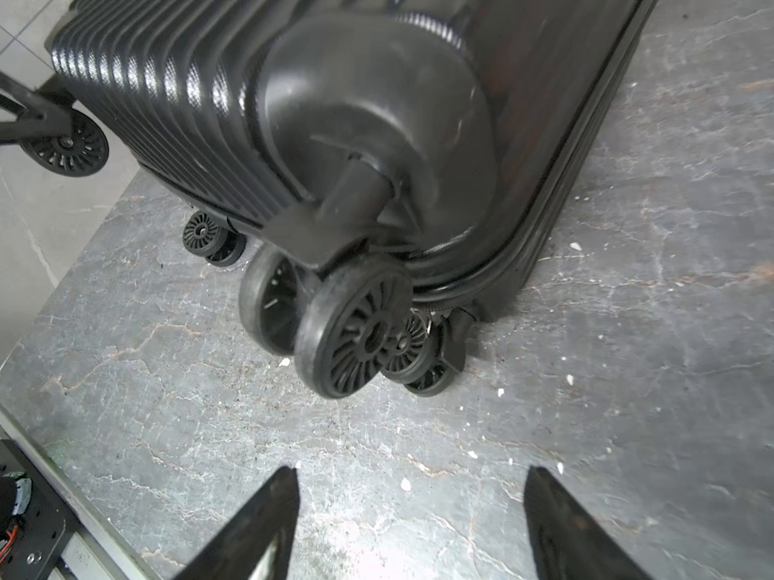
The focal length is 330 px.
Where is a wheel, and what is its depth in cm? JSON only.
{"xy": [359, 306], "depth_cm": 10.3}
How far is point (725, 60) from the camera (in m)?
0.304
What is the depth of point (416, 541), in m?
0.233
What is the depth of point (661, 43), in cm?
33.3
